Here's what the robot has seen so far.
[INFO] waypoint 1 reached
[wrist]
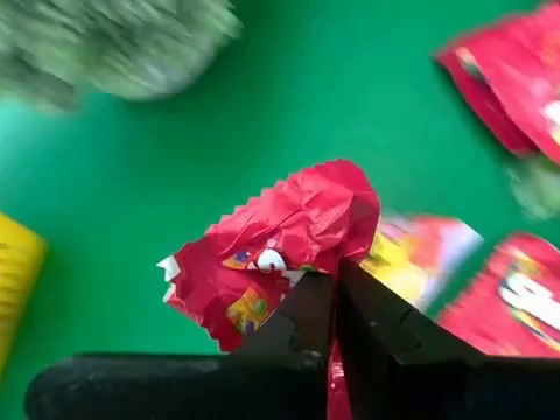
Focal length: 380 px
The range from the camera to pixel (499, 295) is 16 cm.
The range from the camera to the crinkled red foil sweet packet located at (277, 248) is 10 cm.
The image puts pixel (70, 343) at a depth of 20 cm.
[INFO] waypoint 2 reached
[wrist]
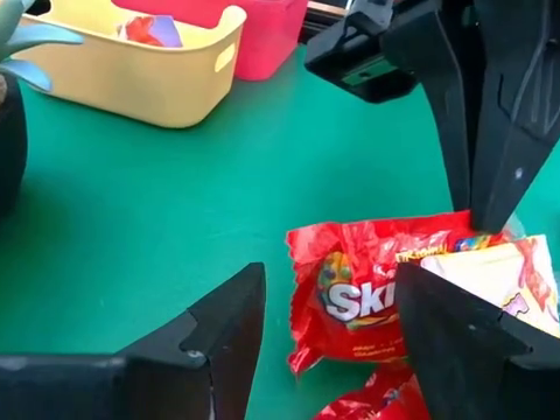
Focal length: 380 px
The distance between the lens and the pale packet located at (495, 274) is 12 cm.
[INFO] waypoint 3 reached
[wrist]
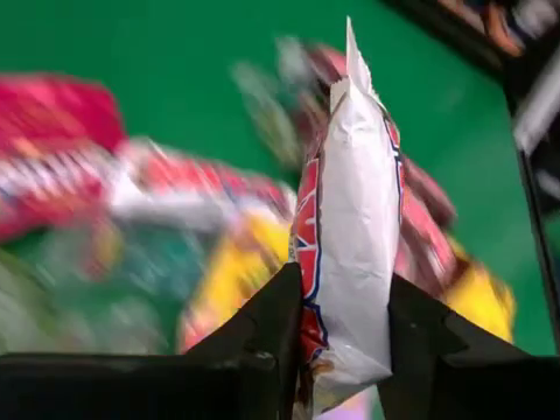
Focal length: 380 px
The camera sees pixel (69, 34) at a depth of 21 cm.
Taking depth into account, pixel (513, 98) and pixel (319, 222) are 50 cm apart.
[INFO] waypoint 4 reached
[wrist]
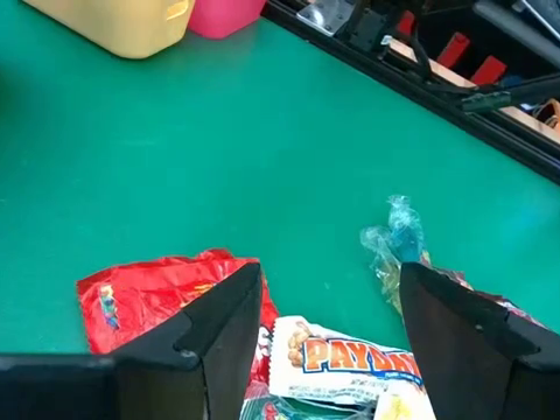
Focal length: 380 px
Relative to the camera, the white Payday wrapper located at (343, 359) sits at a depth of 18 cm.
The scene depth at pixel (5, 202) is 20 cm.
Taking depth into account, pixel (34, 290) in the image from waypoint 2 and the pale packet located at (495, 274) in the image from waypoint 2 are 18 cm apart.
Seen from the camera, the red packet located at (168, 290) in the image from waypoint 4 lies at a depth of 18 cm.
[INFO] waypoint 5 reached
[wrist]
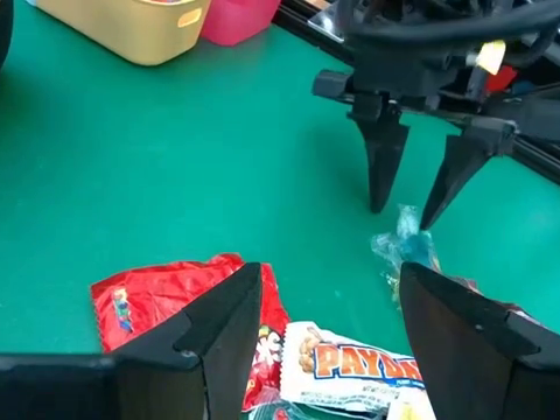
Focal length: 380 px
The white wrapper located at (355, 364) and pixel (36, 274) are 16 cm apart.
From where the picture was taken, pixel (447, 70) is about 21 cm away.
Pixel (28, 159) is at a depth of 22 cm.
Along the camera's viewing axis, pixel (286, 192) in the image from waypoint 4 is 28 cm out.
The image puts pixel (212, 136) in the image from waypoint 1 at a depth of 22 cm.
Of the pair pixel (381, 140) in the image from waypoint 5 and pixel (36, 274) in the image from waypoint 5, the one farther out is pixel (381, 140) in the image from waypoint 5.
